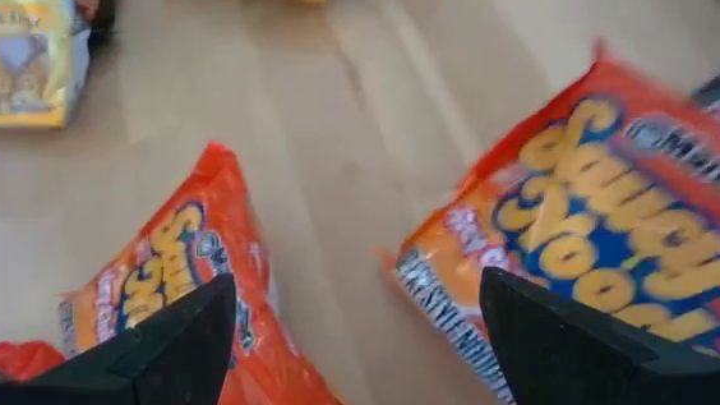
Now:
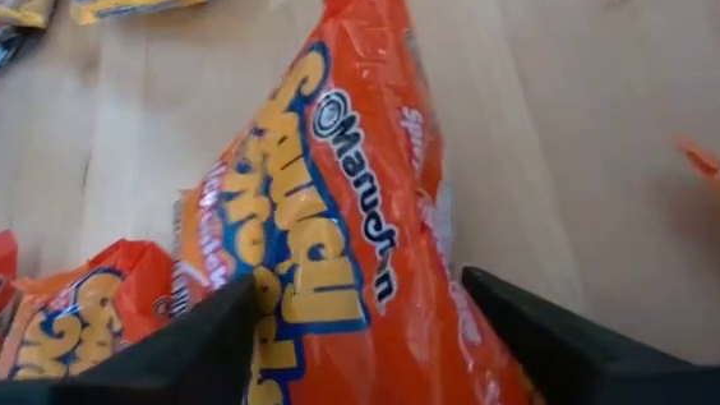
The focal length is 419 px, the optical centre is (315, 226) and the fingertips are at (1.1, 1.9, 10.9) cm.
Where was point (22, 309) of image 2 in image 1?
out of view
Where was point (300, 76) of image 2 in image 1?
[184, 219]
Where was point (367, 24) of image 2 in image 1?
[225, 195]
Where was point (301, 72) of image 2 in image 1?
[185, 216]
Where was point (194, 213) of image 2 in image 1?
[90, 312]
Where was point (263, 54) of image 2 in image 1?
[125, 177]
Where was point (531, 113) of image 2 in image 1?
[314, 224]
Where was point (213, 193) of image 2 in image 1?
[107, 295]
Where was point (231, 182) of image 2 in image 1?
[131, 286]
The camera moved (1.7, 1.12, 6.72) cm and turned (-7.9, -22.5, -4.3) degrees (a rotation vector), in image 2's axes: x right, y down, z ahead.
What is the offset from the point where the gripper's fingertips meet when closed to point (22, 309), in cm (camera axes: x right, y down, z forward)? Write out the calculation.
In image 1: out of view, so can't triangulate
Estimated depth ≈ 18.3 cm
Right of the camera ≈ -13.0 cm
Down from the camera ≈ 3.7 cm
Offset = (right, down, depth) − fingertips = (-13.0, 3.7, 18.3) − (1.1, 1.9, 10.9) = (-14.1, 1.8, 7.4) cm
Between the fingers? no
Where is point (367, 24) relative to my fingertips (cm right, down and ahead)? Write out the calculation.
In image 1: (225, 195)
Lens distortion: small
With the camera's turn undone = (225, 195) rotated by (7.9, 22.5, 4.3) degrees = (397, 135)
Shift in y = 135 − 24 = 111 px
Pixels from centre = 135 − 226 = -91 px
Depth = (focal length × move down − pixels from centre × move ahead) / shift = (419 × 1.12 − (-91) × 6.72) / 111 = (469.28 − (-611.52)) / 111 = 1080.8 / 111 = 9.7 cm
Right of the camera = (x − centre x) × depth / focal length = (367 − 315) × 9.7 / 419 = 1.2 cm
Down from the camera = (y − centre y) × depth / focal length = (24 − 226) × 9.7 / 419 = -4.7 cm
Offset = (right, down, depth) − fingertips = (1.2, -4.7, 9.7) − (1.1, 1.9, 10.9) = (0.1, -6.6, -1.2) cm
Between the fingers? no
